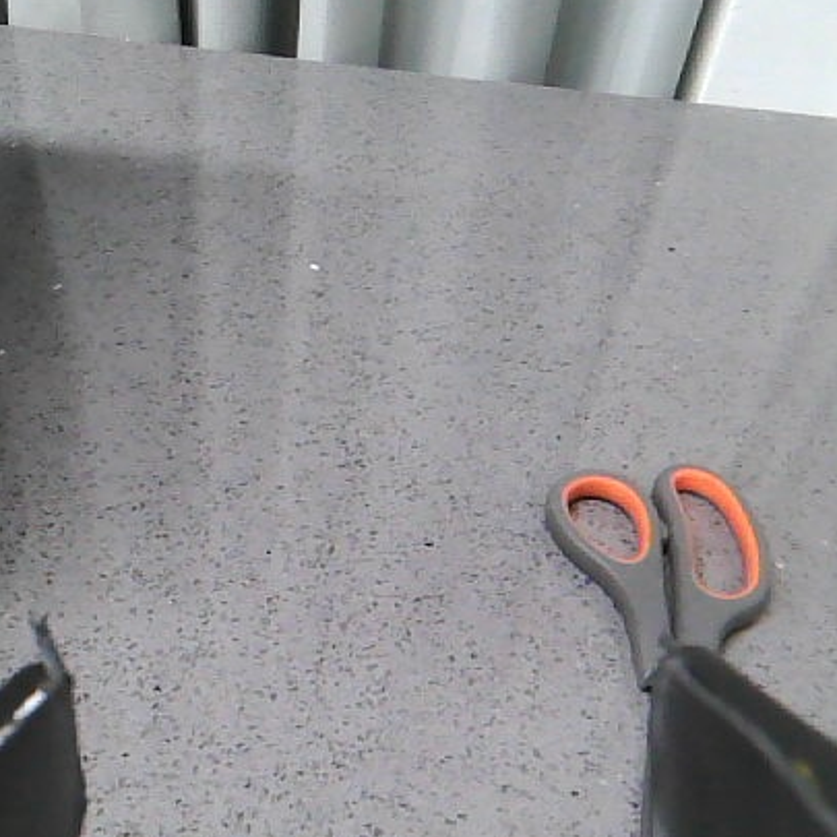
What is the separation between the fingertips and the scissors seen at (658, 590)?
Close to 247 millimetres.
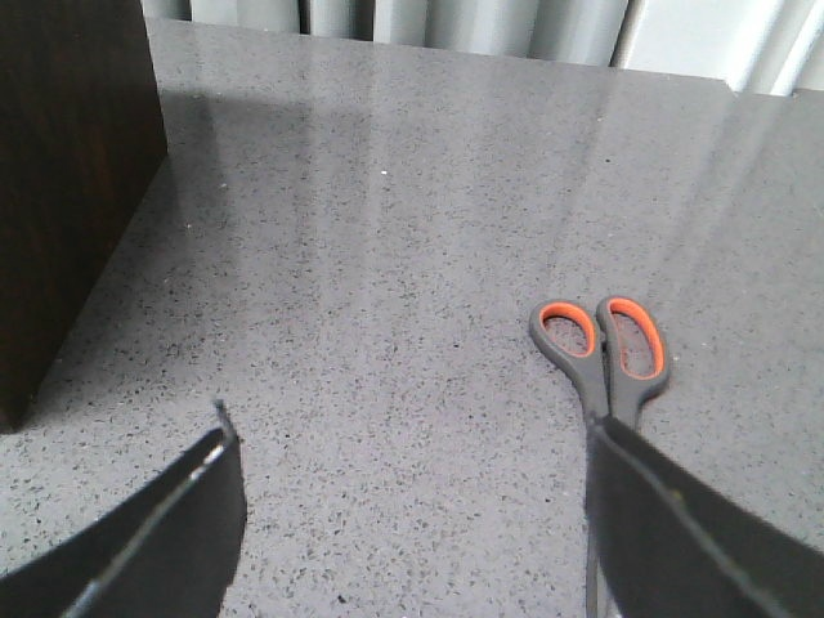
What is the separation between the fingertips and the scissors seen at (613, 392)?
Close to 243 millimetres.
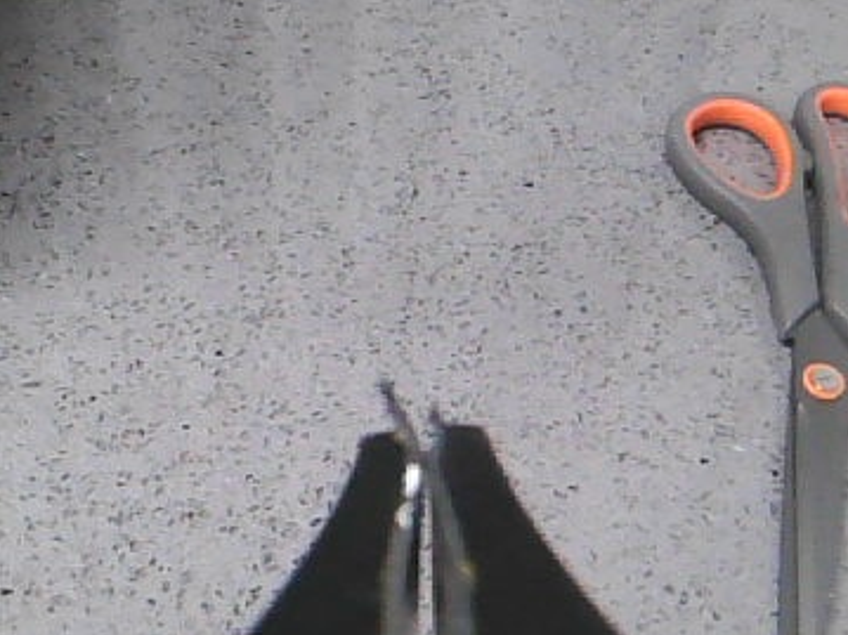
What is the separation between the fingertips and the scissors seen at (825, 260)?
Close to 241 millimetres.
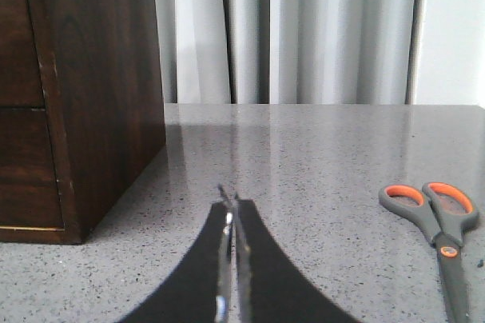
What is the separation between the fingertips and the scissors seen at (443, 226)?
Close to 267 millimetres.
